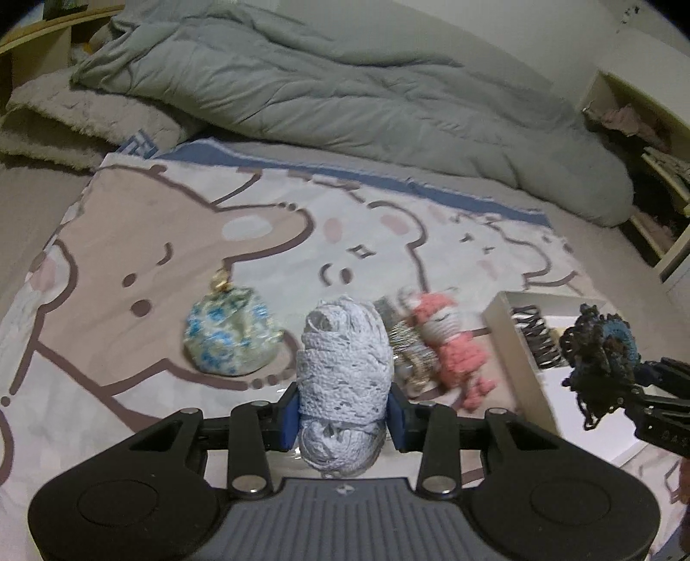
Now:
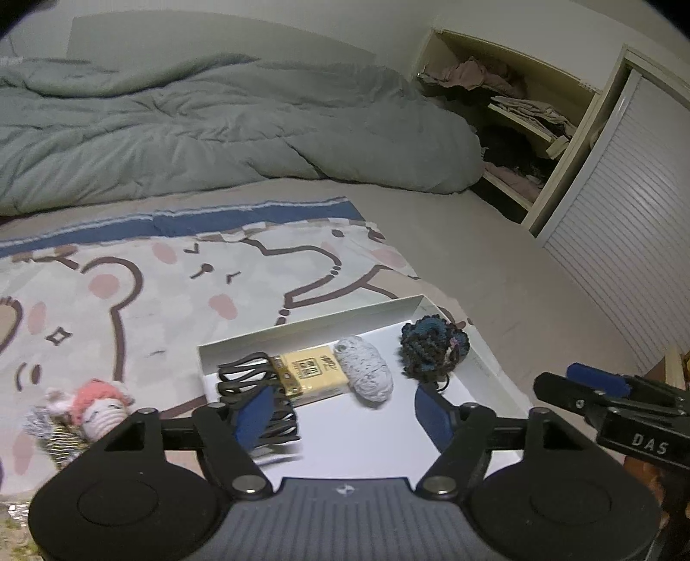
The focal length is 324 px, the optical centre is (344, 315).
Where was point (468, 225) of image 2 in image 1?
[618, 258]
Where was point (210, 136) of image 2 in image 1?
[446, 128]
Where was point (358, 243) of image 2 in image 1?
[559, 251]
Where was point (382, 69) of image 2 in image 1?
[562, 101]
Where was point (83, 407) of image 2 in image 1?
[436, 308]
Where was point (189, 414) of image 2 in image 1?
[480, 338]
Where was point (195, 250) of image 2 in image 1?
[457, 221]
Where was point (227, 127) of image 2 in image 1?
[459, 124]
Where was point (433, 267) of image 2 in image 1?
[600, 285]
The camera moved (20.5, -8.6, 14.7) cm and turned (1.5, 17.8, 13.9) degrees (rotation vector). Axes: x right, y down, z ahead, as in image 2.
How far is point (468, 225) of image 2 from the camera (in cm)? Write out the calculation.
In image 1: (618, 258)
Lens distortion: too large to triangulate
Depth ~ 86.5 cm
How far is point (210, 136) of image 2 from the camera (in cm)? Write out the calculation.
In image 1: (446, 128)
Lens distortion: too large to triangulate
Depth ~ 56.4 cm
